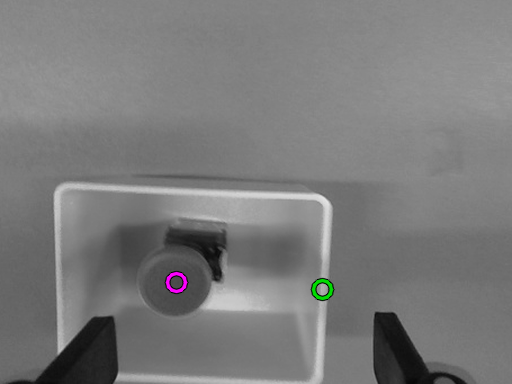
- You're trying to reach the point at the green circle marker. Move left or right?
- Right for the point at the green circle marker.
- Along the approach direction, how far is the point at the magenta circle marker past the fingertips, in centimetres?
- 6.9 cm from the fingertips.
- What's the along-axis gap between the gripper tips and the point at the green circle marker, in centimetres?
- 6.6 cm.
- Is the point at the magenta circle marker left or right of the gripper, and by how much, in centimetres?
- Close to 4.3 cm to the left.
